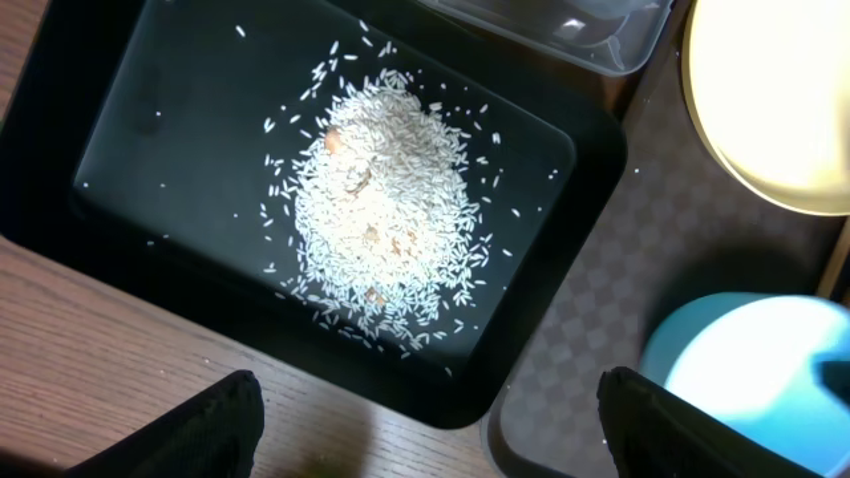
[request] Report the depth value at the light blue bowl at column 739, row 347. No need to be exact.
[reply] 10 inches.
[request] Would a 5 inches advance of the TCP along its approach vector fall short of the yellow plate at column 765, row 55?
[reply] Yes.
[request] In this wrist-cam shot, is the yellow plate right of the fingers?
[reply] Yes.
[request] If I wanted my jaws lined up with the light blue bowl, how far would I slide sideways? No need to be exact.
[reply] Right 7 inches.
